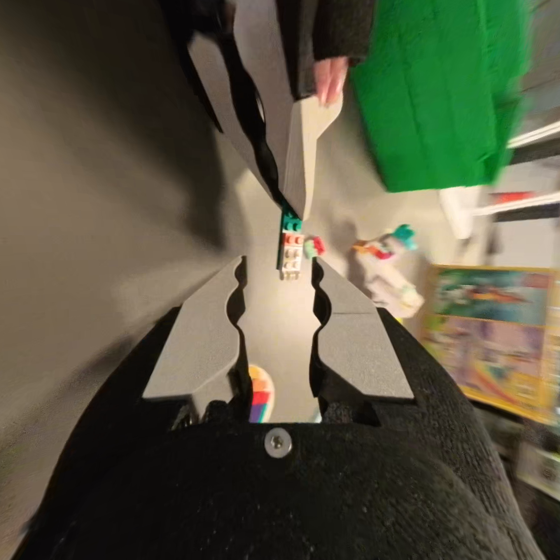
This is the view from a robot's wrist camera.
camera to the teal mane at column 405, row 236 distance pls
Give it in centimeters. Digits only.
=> 21.6
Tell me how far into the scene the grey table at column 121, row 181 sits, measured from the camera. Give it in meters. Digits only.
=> 0.121
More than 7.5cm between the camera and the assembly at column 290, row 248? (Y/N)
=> Y
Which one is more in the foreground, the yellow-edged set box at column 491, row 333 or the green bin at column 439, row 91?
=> green bin
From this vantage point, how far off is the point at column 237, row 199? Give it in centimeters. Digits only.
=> 16.4
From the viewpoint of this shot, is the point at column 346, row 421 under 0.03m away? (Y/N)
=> N
